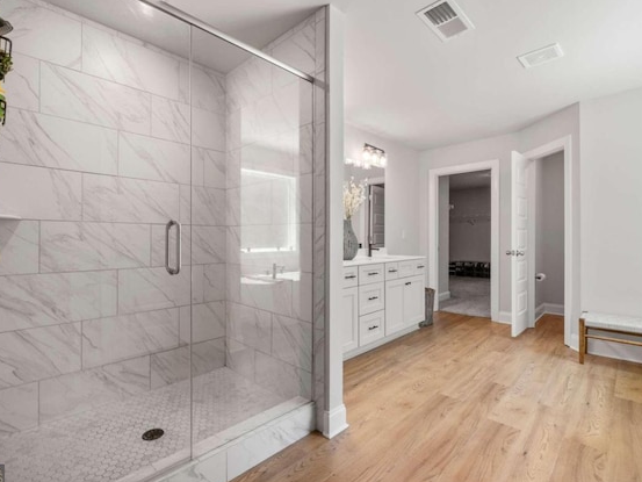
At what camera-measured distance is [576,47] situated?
2.53 metres

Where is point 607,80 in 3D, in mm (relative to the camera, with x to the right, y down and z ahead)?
(2481, -1392, 3079)

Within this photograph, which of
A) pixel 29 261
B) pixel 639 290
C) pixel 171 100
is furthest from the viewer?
pixel 639 290

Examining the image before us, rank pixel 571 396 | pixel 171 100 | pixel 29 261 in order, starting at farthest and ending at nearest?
pixel 571 396, pixel 171 100, pixel 29 261

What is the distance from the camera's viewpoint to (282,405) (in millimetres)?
1970

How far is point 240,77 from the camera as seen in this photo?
7.04 ft

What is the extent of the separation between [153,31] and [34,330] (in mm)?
1824

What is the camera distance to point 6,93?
160 cm

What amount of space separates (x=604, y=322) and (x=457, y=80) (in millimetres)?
2535

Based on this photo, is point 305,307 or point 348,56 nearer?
point 305,307

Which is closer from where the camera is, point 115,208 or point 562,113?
point 115,208

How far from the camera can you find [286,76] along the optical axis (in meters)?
2.07

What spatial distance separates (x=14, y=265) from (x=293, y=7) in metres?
2.10

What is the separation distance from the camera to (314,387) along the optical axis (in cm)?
204

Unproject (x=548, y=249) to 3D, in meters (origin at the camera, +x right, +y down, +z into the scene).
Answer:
(3.43, 0.12, 5.32)

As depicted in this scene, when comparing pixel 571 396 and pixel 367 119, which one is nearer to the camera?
pixel 571 396

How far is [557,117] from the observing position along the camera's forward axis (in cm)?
383

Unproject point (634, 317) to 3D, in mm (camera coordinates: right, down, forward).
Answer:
(2873, 706, 3276)

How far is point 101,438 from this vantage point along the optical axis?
1701 mm

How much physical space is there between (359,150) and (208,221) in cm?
259

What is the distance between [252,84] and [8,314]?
6.23ft

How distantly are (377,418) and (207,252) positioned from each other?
152 cm

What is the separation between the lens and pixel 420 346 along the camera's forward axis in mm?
3567
